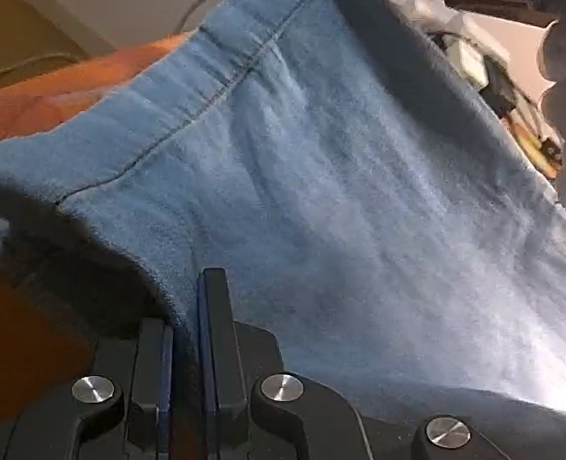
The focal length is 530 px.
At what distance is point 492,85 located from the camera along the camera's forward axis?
0.54m

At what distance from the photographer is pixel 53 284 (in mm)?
121

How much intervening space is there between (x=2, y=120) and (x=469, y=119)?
0.647 ft

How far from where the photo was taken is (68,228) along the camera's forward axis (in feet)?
0.38

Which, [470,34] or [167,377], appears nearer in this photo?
[167,377]

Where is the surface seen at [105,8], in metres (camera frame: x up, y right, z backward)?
(0.372, -0.295, -0.795)

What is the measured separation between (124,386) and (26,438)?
0.02m

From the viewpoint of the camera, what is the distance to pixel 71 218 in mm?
115

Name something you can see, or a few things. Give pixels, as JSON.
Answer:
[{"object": "blue denim pants", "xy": [325, 177]}]

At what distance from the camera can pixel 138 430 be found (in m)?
0.07

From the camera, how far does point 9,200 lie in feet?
0.38

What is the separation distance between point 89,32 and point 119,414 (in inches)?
35.31

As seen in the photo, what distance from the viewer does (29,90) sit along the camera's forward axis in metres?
0.18

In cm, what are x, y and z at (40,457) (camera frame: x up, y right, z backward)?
(-3.2, -3.1, -6.2)

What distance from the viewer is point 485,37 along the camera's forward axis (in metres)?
0.59

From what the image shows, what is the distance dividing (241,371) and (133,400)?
1.9 cm
